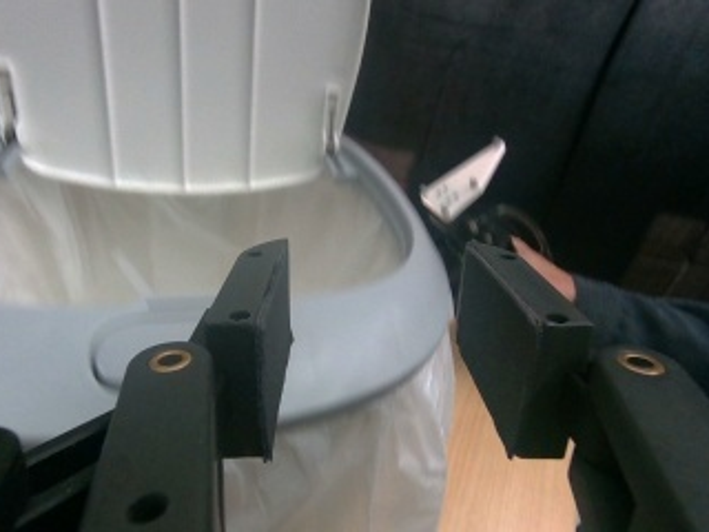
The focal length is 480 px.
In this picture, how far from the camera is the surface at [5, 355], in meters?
About 0.106m
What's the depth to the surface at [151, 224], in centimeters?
About 27.7cm
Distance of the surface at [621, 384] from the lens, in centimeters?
About 6.6cm
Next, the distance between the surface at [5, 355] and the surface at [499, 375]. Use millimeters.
About 107mm
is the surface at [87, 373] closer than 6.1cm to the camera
No
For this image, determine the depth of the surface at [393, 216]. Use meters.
About 0.201m
